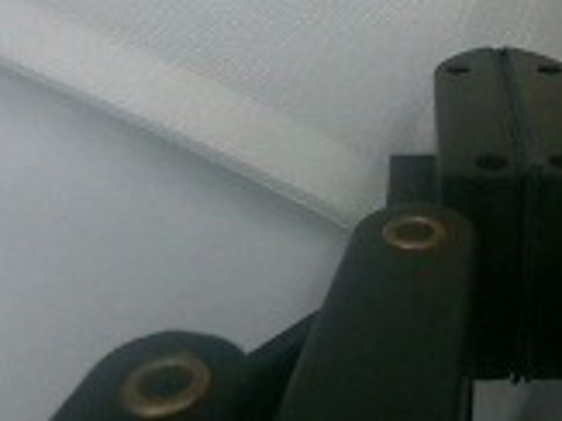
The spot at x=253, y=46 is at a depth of 0.117 m.
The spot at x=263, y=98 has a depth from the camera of 0.113 m.
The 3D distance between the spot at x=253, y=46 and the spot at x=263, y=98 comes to 0.009 m.
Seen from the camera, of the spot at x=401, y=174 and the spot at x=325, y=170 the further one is the spot at x=325, y=170.
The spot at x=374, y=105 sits 0.110 m from the camera.
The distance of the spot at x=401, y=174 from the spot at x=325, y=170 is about 0.027 m.
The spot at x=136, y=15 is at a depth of 0.121 m.
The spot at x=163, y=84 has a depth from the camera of 0.117 m.
